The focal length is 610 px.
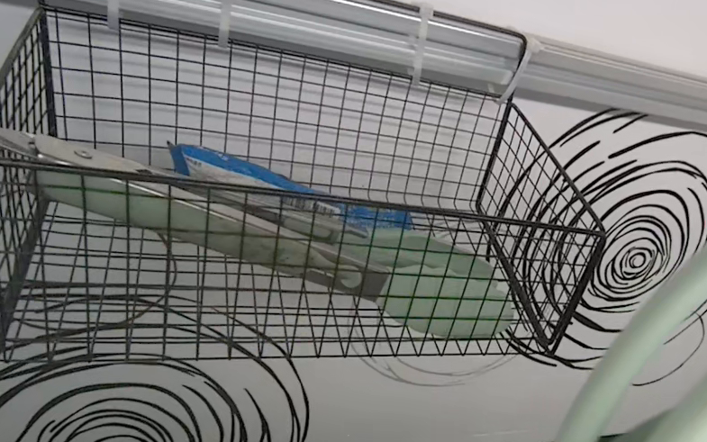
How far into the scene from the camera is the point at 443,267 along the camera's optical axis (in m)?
0.318

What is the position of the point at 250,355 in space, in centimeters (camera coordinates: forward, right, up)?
(56.6, -8.1, -11.1)

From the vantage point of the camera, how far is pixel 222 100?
0.418m

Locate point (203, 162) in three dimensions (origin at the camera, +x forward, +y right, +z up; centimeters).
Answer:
(35.0, -7.0, 2.6)

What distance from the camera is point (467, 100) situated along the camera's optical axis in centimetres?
43.2

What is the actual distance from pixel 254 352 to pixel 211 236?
312 millimetres

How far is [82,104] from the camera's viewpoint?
40.5 cm

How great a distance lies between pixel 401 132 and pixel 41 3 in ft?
0.654

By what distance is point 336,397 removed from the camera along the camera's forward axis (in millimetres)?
605

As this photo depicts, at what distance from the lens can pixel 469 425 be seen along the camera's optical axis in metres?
0.653

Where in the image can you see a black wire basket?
(260, 250)

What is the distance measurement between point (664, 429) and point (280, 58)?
37.1cm

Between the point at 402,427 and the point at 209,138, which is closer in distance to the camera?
the point at 209,138

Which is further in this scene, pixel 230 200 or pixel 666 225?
pixel 666 225

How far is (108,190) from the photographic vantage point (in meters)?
0.256

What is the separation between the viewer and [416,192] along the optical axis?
0.476 meters

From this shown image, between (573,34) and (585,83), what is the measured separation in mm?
37

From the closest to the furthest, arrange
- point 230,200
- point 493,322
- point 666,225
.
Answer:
point 230,200
point 493,322
point 666,225
